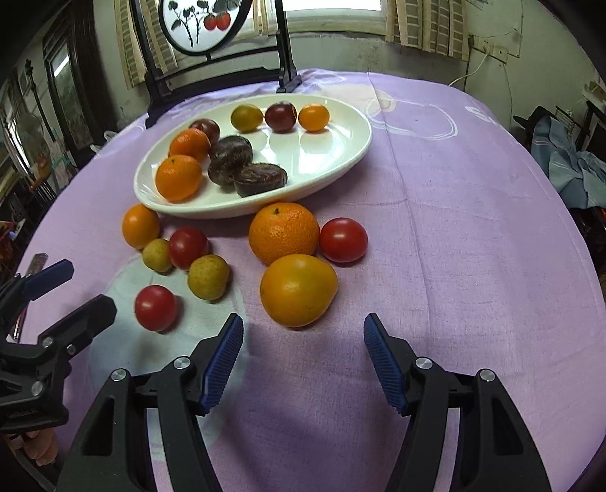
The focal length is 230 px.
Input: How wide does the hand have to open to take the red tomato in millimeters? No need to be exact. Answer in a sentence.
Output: The red tomato is approximately 30 mm in width.
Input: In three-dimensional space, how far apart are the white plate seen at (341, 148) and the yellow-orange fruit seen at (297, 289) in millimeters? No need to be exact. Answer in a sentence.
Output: The real-world distance between the white plate and the yellow-orange fruit is approximately 170 mm.
